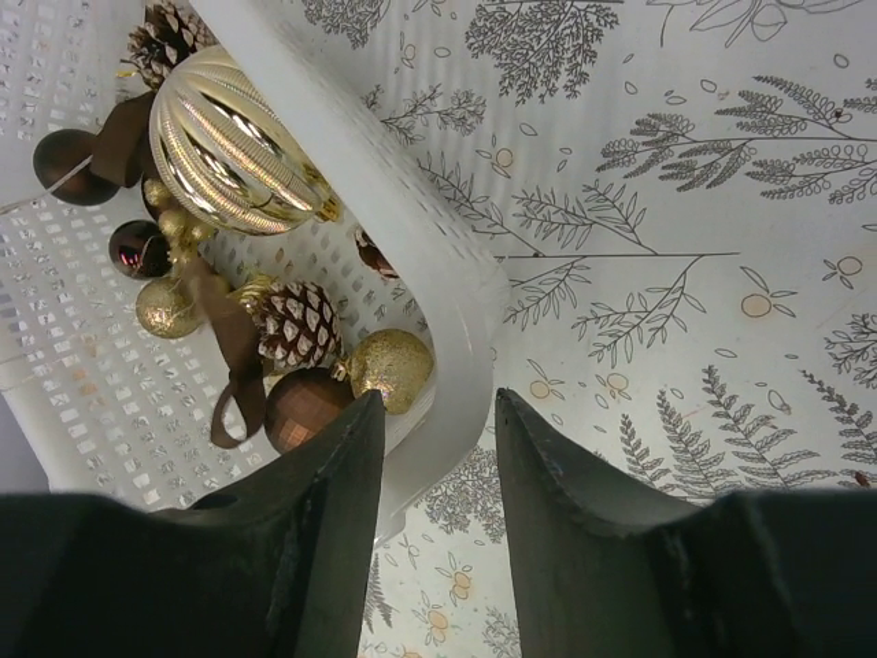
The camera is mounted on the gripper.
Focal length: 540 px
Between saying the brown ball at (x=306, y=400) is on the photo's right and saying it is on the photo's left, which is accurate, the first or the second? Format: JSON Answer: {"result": "the second"}
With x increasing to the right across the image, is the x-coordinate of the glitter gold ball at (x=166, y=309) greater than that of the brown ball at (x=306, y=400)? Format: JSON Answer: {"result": "no"}
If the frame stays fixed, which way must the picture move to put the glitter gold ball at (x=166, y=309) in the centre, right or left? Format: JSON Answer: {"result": "right"}
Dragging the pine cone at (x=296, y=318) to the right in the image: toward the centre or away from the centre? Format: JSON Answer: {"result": "toward the centre"}
